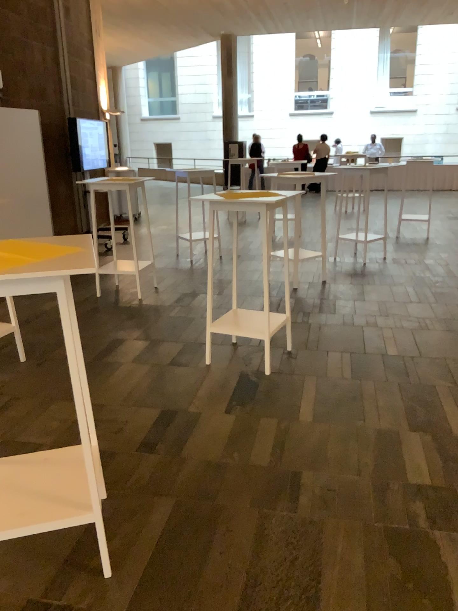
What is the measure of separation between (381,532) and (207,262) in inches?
75.9

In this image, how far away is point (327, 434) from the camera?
2.76 meters

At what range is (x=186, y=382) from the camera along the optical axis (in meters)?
3.39

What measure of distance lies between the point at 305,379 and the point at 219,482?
3.90 feet

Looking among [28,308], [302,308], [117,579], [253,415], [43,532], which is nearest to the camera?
[117,579]

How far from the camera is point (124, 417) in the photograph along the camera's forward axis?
9.75 feet

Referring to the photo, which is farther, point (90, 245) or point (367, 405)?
point (367, 405)

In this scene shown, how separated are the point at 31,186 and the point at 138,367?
151 centimetres

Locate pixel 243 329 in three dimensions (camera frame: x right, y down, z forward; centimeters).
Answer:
(9, 17, 340)

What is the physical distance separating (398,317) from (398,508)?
259cm

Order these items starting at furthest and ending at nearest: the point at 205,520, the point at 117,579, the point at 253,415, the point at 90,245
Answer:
1. the point at 253,415
2. the point at 205,520
3. the point at 117,579
4. the point at 90,245

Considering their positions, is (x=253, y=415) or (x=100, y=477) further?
(x=253, y=415)

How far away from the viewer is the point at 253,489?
2.34 m

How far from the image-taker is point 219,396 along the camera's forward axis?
320cm

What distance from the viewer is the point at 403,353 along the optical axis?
3.80 metres

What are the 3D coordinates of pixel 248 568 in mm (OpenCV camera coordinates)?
(68, 985, 1908)

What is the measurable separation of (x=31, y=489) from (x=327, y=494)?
1250mm

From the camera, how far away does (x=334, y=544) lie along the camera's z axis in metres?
2.02

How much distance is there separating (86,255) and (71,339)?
300mm

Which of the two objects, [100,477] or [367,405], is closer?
[100,477]

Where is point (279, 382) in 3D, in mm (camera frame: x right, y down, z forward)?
(323, 514, 3367)

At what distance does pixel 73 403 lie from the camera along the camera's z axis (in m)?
2.21

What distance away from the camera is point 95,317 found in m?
4.61
